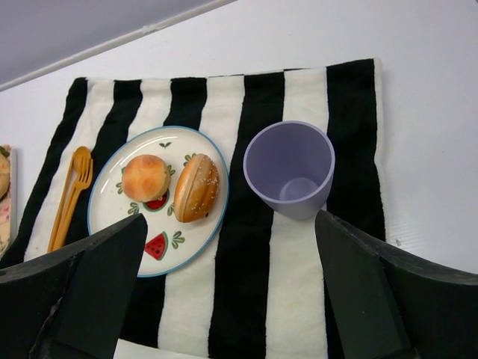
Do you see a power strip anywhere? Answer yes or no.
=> No.
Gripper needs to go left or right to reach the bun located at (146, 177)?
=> Left.
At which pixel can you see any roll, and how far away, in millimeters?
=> (196, 188), 326 millimetres
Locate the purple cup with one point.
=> (290, 168)
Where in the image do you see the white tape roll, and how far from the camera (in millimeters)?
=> I can't see the white tape roll here.
